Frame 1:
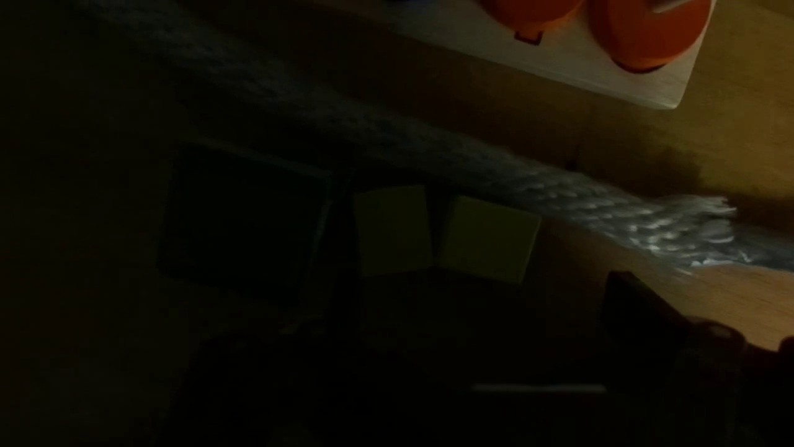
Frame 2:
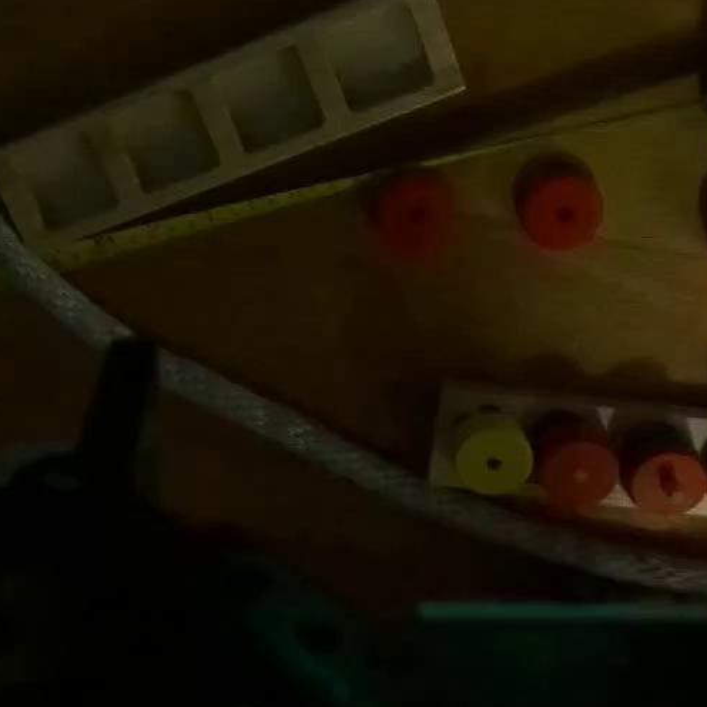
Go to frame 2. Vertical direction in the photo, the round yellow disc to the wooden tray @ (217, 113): up.
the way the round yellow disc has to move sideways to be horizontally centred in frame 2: left.
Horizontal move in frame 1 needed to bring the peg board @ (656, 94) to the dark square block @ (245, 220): left.
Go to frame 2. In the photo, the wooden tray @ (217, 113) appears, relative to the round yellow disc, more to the left.
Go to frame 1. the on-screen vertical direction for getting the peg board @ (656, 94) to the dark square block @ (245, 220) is down
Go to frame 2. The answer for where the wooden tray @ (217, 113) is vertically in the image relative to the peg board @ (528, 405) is up.
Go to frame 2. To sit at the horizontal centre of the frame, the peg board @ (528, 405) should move left.
